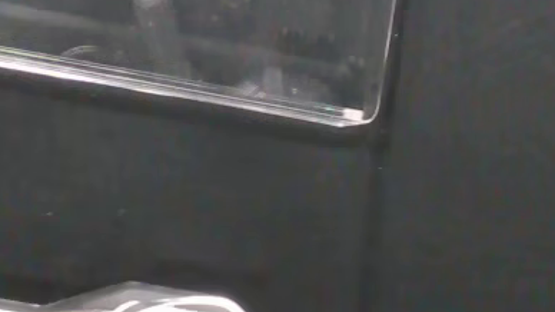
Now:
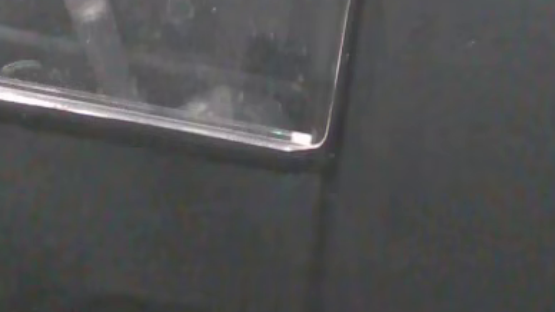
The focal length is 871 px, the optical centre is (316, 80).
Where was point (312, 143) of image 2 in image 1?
[363, 119]
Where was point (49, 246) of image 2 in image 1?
[118, 217]
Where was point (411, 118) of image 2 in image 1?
[458, 95]
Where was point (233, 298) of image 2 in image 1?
[290, 265]
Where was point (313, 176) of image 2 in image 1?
[364, 151]
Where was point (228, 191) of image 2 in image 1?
[283, 165]
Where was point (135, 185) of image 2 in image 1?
[196, 159]
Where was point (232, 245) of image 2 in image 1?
[288, 216]
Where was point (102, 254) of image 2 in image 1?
[167, 223]
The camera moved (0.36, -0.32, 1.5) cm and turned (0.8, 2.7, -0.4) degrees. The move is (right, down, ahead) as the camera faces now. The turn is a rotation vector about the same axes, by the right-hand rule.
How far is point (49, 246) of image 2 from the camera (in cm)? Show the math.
In image 1: (118, 217)
Lens distortion: small
Without the rotation = (118, 217) rotated by (-0.8, -2.7, 0.4) degrees = (73, 230)
Disparity in x = 73 - 49 = 24 px
Pixels from centre = 73 - 316 = -243 px
Depth = (focal length × move right - pixels from centre × move ahead) / disparity = (871 × 0.36 - (-243) × 1.5) / 24 = (313.56 - (-364.5)) / 24 = 678.06 / 24 = 28.3 cm
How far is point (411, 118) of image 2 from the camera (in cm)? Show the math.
In image 1: (458, 95)
Lens distortion: small
Without the rotation = (458, 95) rotated by (-0.8, -2.7, 0.4) degrees = (416, 108)
Disparity in y = 108 - 118 = -10 px
Pixels from centre = 108 - 80 = 28 px
Depth = (focal length × move down - pixels from centre × move ahead) / disparity = (871 × (-0.32) - 28 × 1.5) / (-10) = (-278.72 - 42) / (-10) = -320.72 / (-10) = 32.1 cm
